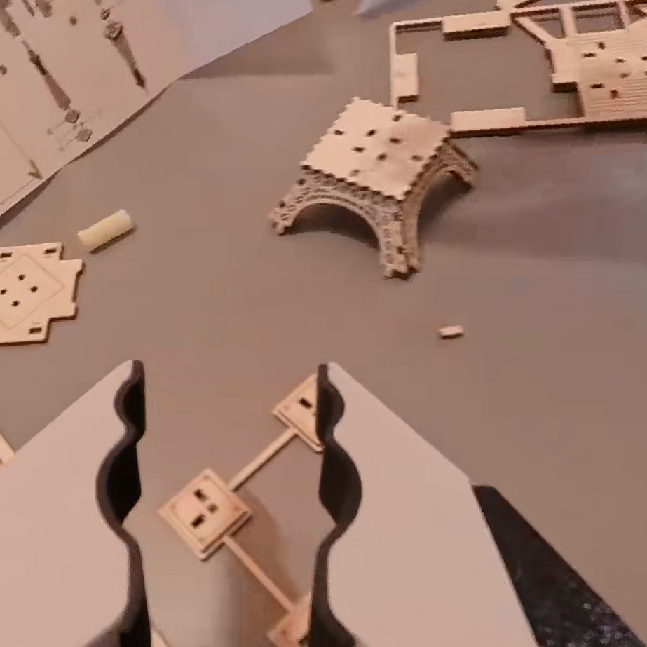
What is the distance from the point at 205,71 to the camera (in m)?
0.349

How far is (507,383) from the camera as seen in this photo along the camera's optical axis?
0.752ft

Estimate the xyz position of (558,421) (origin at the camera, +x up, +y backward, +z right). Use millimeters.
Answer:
(-39, -220, 83)

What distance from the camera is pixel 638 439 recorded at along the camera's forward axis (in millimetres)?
216

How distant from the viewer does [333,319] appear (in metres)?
0.246

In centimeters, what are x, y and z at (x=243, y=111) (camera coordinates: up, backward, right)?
(11.0, -32.7, -4.7)

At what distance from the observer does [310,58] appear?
351 millimetres

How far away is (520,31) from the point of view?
0.356 metres

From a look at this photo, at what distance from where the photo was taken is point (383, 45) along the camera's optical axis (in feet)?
1.165

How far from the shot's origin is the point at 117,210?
0.939ft

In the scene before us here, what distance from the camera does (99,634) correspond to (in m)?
0.060

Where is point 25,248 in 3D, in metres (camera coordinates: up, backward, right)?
(0.036, -0.268, -0.147)
